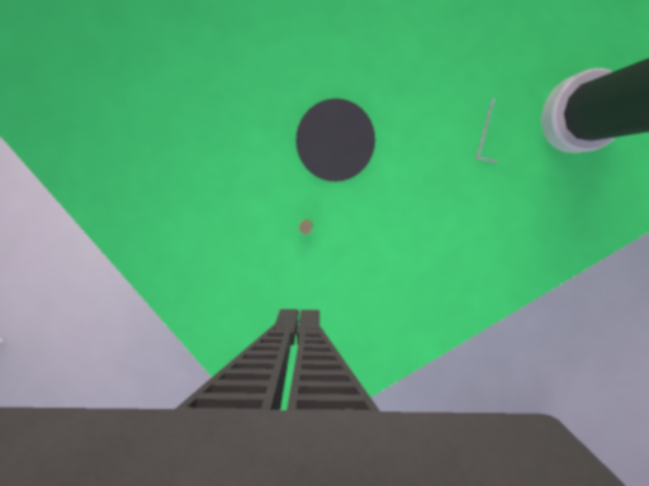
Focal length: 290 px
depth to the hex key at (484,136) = 35.5cm
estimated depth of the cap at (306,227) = 36.1cm
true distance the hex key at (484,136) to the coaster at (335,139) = 18.3cm
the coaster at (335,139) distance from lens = 35.7cm
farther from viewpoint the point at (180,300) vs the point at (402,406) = the point at (402,406)
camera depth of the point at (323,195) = 37.5cm
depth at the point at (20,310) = 134.9cm
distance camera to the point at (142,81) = 34.9cm
